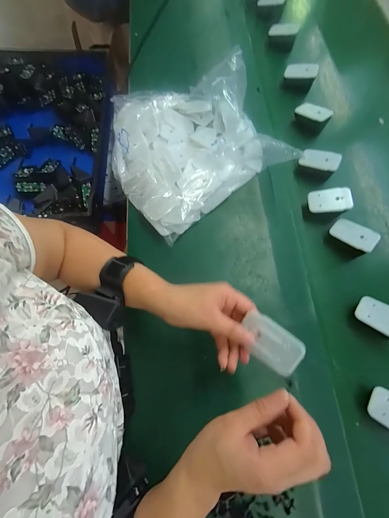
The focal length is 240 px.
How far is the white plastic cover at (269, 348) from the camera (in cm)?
26.6
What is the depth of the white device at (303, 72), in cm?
53.2
